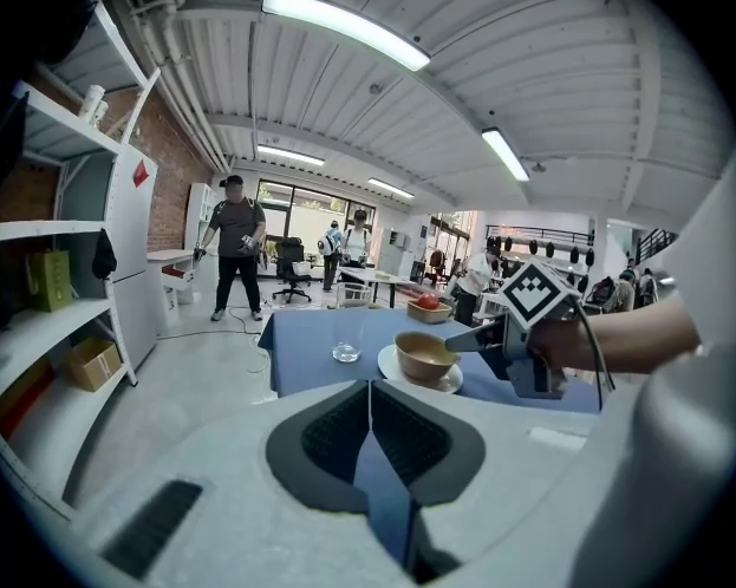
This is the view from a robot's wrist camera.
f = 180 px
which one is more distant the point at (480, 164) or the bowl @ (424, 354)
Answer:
The point at (480, 164)
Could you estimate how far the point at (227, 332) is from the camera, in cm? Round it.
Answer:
160 cm
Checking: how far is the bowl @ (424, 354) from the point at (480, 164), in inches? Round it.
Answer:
141 in
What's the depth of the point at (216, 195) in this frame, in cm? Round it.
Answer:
306 cm
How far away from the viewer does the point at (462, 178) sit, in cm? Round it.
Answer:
304 cm
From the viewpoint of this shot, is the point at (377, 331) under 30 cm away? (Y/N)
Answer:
N
